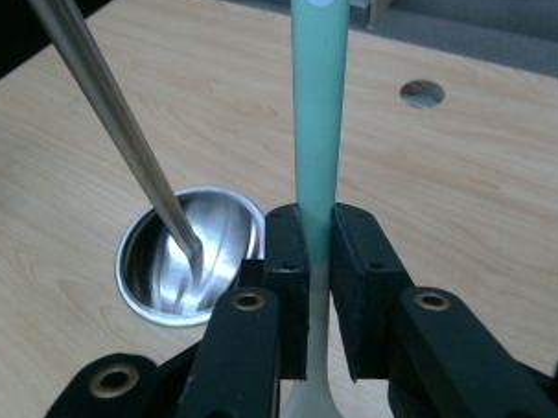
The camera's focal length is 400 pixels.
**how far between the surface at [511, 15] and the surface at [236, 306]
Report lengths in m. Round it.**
~1.92 meters

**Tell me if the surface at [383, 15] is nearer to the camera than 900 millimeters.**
no

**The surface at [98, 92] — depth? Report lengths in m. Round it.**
~0.23 meters

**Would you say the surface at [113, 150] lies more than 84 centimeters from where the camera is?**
no

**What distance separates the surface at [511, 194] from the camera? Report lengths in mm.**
~371 millimeters

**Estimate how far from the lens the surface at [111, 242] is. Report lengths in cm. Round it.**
~39 centimeters

